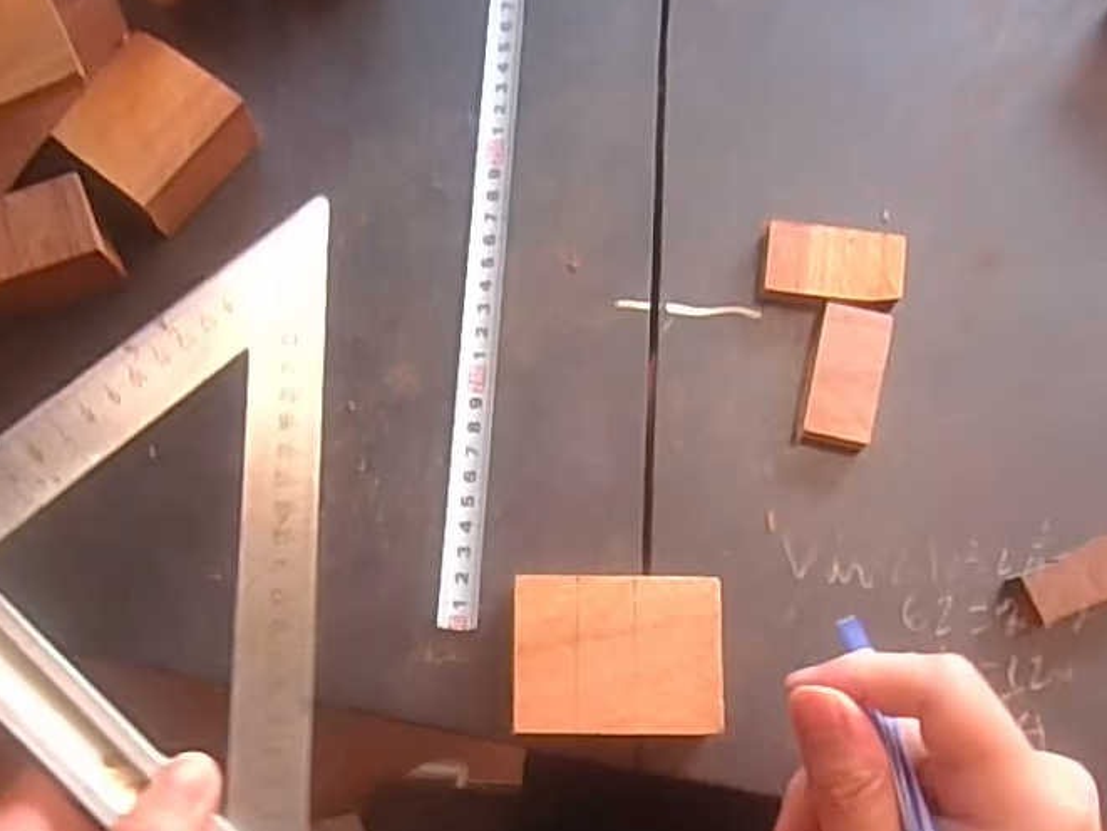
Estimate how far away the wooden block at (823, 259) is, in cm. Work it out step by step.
Opposite edges: (760, 259), (905, 271)
True size ≈ 5.9 cm
Apparent size = √((905 − 760)² + (271 − 259)²) = 145 px
Focal length ≈ 980 px
Depth = focal length × true size / apparent size = 980 × 5.9 / 145 = 39.9 cm
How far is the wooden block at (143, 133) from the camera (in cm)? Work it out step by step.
Opposite edges: (92, 78), (220, 186)
True size ≈ 6.8 cm
Apparent size = √((220 − 92)² + (186 − 78)²) = 167 px
Depth = focal length × true size / apparent size = 980 × 6.8 / 167 = 39.9 cm
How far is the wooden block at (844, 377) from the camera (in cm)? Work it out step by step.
Opposite edges: (859, 307), (831, 448)
True size ≈ 5.7 cm
Apparent size = √((859 − 831)² + (448 − 307)²) = 144 px
Depth = focal length × true size / apparent size = 980 × 5.7 / 144 = 38.8 cm
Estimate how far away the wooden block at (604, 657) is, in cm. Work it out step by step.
Opposite edges: (512, 657), (723, 657)
True size ≈ 7.7 cm
Apparent size = 723 − 512 = 211 px
Depth = focal length × true size / apparent size = 980 × 7.7 / 211 = 35.8 cm
